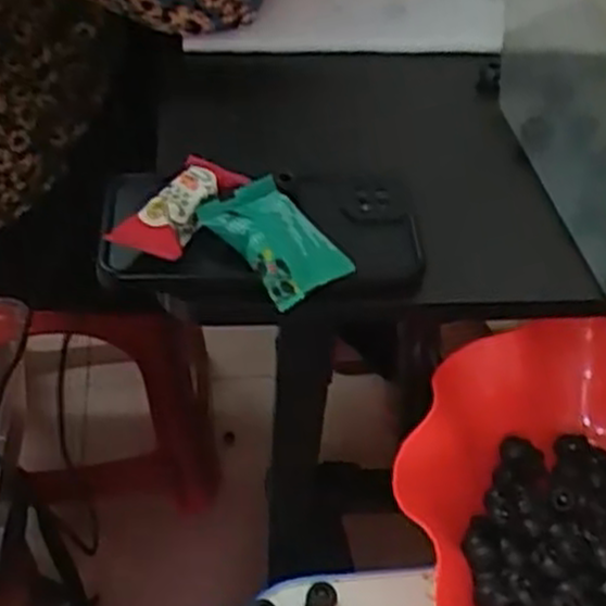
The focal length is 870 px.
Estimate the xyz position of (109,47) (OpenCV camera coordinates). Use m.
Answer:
(-0.176, -0.232, 0.807)

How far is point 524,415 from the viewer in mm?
490

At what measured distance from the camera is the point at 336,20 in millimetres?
594

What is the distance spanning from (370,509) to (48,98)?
17.96 inches

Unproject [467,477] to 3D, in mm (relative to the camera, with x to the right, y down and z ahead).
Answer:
(88, 93, 457)

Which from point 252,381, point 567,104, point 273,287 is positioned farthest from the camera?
point 252,381

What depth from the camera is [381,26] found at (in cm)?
59.6

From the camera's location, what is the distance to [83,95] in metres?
0.803

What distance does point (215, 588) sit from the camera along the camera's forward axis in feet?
3.984

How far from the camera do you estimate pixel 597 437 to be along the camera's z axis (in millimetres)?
492

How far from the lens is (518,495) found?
457mm

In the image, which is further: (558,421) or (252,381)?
(252,381)

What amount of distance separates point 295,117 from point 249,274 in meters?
0.216

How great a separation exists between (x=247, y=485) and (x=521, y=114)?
84.9 cm

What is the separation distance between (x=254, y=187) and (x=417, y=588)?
0.225 metres

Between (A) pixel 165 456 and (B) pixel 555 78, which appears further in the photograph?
(A) pixel 165 456

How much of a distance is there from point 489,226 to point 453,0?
16.0 cm

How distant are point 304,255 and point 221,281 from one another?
4.4 cm

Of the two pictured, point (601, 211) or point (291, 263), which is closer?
point (291, 263)

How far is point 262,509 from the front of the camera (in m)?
1.244

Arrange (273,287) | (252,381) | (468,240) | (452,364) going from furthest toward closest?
(252,381)
(468,240)
(452,364)
(273,287)

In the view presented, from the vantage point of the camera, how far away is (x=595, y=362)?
1.626ft

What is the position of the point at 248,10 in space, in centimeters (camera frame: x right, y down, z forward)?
(-3.6, -19.1, 58.0)
